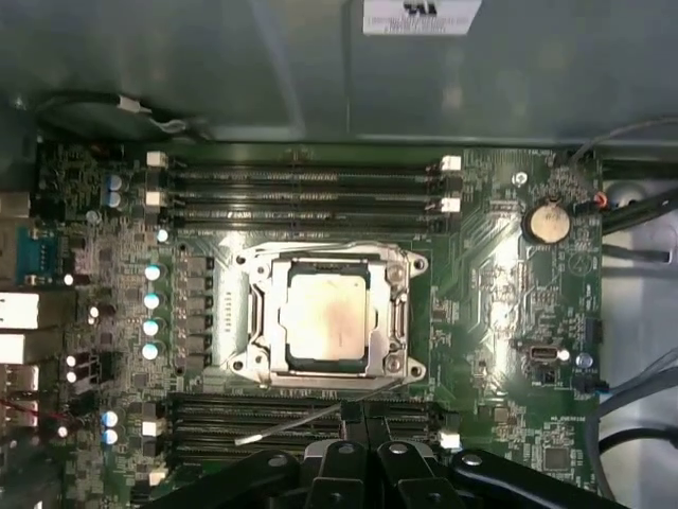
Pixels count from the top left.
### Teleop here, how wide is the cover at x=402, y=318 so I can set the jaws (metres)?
0.100 metres

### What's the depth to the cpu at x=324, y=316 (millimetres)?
214 millimetres

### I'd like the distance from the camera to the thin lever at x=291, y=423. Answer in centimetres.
21.8 centimetres

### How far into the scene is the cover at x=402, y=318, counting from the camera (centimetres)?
21.4 centimetres

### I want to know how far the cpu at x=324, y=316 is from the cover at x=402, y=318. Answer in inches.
1.5 inches

